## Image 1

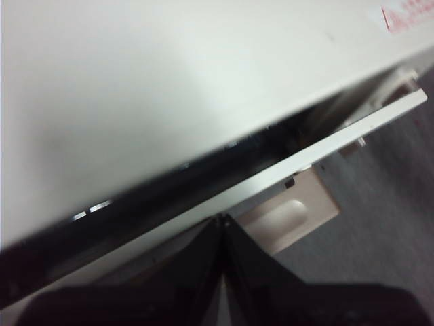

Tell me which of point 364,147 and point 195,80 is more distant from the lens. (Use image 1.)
point 364,147
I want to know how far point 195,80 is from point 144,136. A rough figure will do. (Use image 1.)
35 millimetres
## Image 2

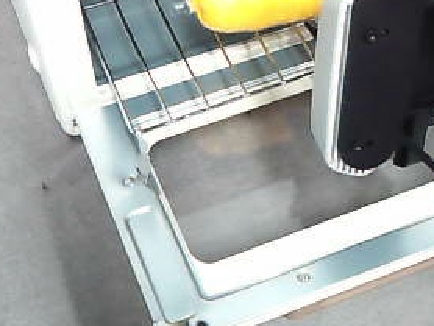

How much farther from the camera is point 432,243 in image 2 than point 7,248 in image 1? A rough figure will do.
277 millimetres
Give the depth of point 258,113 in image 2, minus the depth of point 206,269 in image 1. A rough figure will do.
400 millimetres
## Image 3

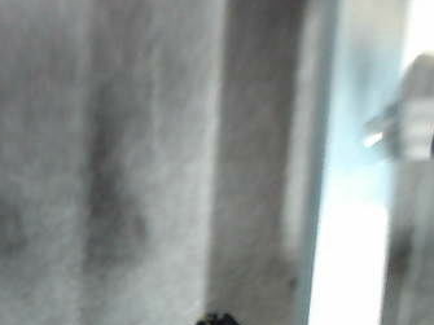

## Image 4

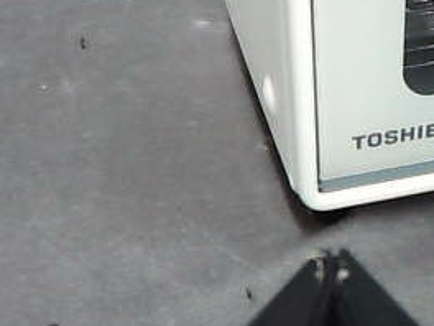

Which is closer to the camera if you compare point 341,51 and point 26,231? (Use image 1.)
point 26,231
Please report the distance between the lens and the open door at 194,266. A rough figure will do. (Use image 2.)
382 millimetres
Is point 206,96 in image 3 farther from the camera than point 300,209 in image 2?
no
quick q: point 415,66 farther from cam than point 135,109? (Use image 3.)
yes
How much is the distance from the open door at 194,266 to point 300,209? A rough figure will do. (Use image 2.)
97 millimetres
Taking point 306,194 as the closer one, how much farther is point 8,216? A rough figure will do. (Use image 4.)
69 millimetres
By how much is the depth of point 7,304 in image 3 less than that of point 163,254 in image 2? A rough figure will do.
250 millimetres
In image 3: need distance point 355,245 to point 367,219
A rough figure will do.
10 millimetres
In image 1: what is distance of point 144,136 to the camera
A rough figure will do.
125 millimetres
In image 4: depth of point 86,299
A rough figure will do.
306 millimetres
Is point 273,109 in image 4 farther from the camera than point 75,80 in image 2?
no
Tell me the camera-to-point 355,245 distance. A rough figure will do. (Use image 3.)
179 millimetres
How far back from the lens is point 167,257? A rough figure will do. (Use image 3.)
164 millimetres
